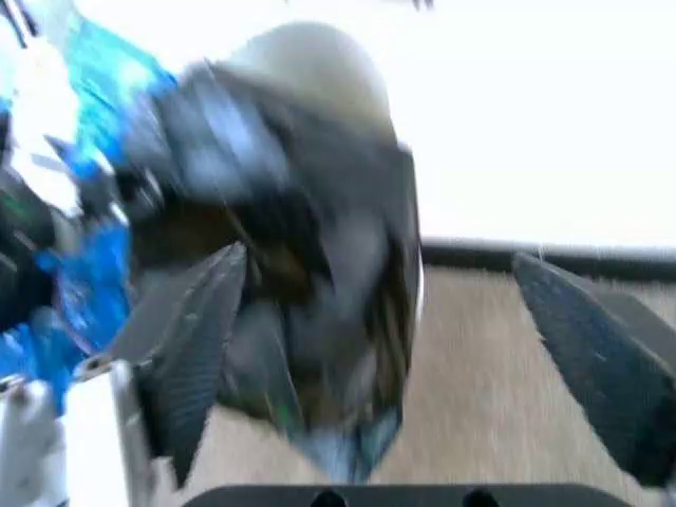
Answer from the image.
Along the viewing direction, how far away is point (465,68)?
Point (465,68) sits 0.448 meters from the camera.
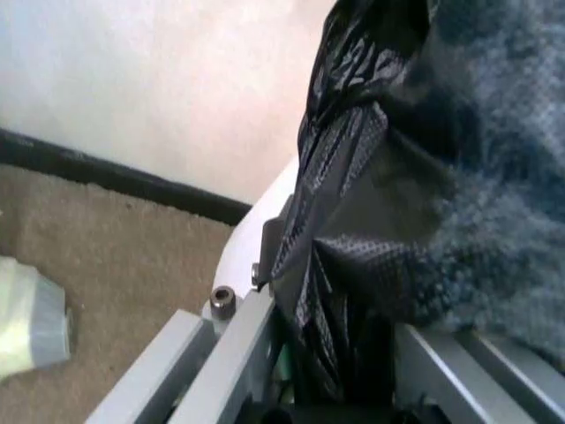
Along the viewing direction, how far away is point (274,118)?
Point (274,118) sits 0.401 meters from the camera.
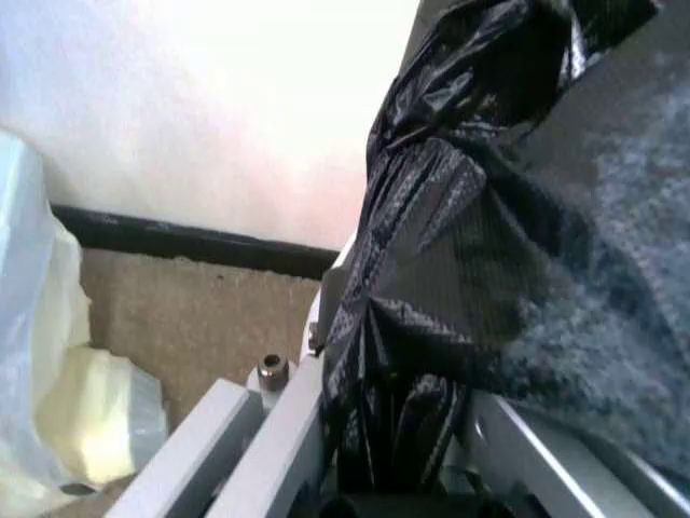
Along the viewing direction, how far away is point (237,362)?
Point (237,362) sits 0.458 meters from the camera.
